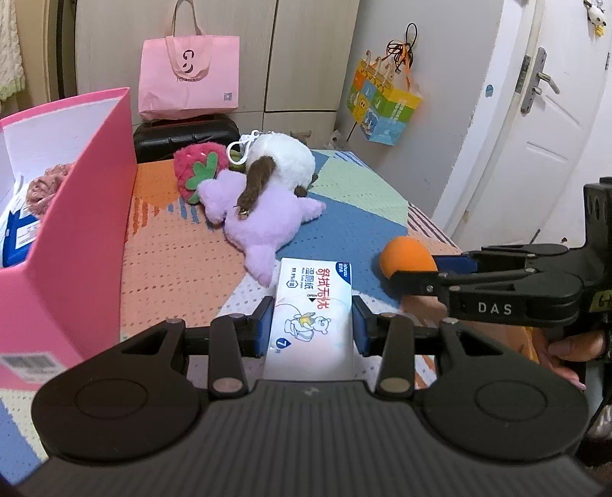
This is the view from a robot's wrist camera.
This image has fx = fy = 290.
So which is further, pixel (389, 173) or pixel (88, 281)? pixel (389, 173)
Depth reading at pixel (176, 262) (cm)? 21.8
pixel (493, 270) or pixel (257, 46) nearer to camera pixel (493, 270)
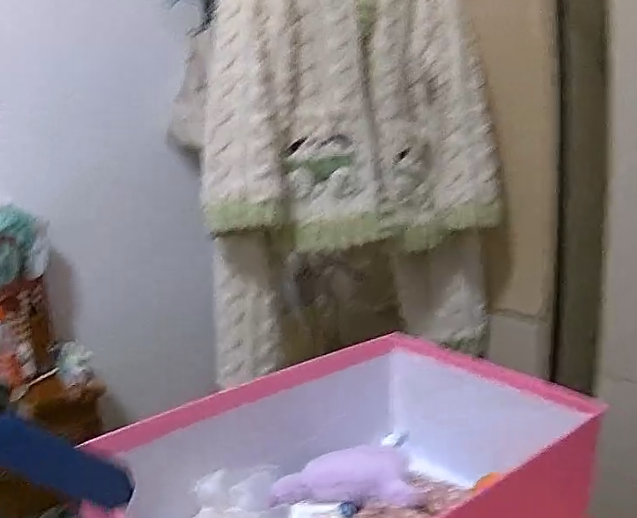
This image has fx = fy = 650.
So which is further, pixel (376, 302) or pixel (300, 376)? pixel (376, 302)
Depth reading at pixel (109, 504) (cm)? 21.4
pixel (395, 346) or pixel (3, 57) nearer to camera pixel (395, 346)
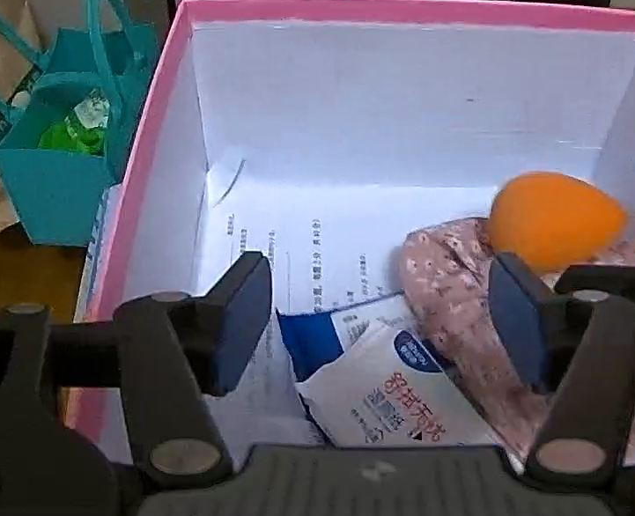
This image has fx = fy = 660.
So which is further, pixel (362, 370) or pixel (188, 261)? pixel (188, 261)
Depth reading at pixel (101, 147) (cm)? 84.5
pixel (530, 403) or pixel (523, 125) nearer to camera pixel (530, 403)
